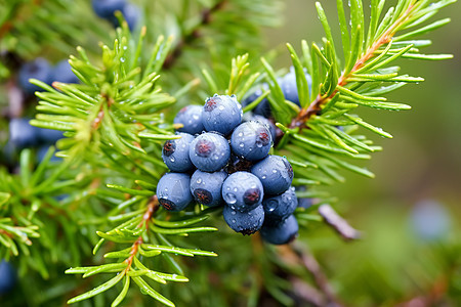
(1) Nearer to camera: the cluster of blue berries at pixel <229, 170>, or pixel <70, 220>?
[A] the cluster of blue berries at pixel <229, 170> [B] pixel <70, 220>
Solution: [A] the cluster of blue berries at pixel <229, 170>
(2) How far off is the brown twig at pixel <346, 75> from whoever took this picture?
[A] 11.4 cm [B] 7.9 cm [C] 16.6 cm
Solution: [A] 11.4 cm
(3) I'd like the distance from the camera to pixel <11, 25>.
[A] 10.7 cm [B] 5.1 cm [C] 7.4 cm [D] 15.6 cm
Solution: [D] 15.6 cm
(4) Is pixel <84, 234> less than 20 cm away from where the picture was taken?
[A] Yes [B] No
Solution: [A] Yes
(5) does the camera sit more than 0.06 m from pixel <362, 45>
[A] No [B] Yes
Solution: [B] Yes
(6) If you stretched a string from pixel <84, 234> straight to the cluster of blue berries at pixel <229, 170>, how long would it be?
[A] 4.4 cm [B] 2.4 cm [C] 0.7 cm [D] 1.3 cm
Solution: [A] 4.4 cm
